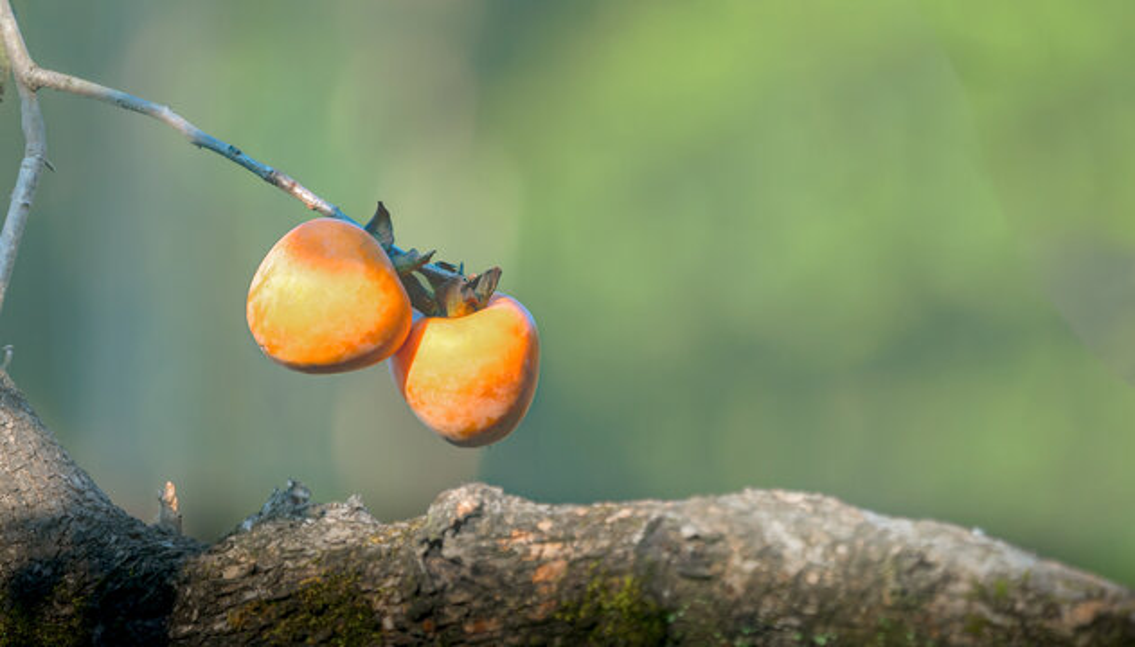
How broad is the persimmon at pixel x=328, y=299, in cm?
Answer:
5.8
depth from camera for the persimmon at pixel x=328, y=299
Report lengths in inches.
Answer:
20.9
